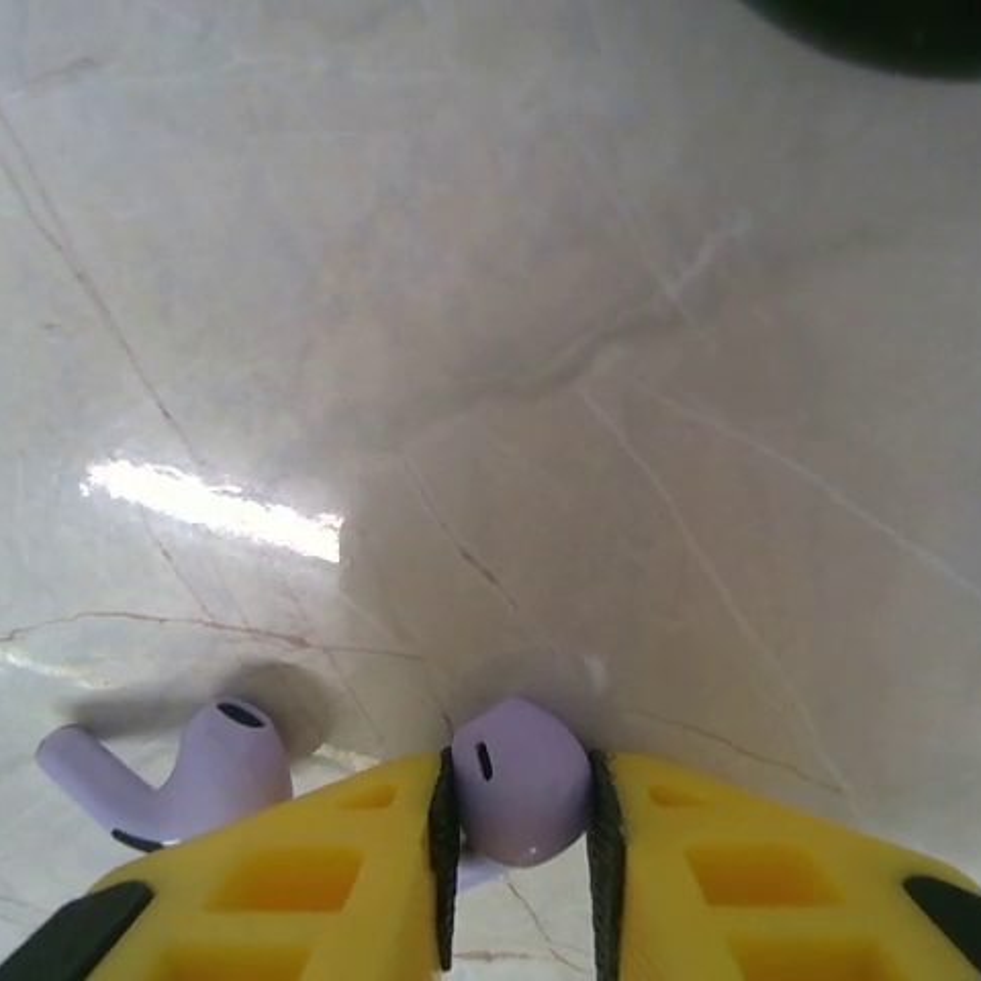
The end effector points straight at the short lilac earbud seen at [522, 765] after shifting 0 millimeters to the left and 10 millimeters up.
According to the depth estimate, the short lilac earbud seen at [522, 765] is 83 millimeters from the camera.
